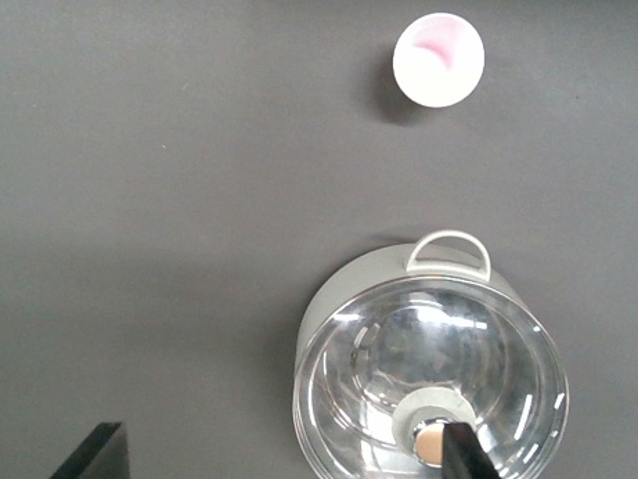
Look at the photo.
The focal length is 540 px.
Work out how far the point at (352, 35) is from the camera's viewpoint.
53.4 cm.
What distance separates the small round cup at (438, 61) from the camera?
53.5 cm.
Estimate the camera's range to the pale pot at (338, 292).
49.5 cm.
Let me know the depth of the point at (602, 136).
54.6 cm.
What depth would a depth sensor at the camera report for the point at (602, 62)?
53.2 cm.
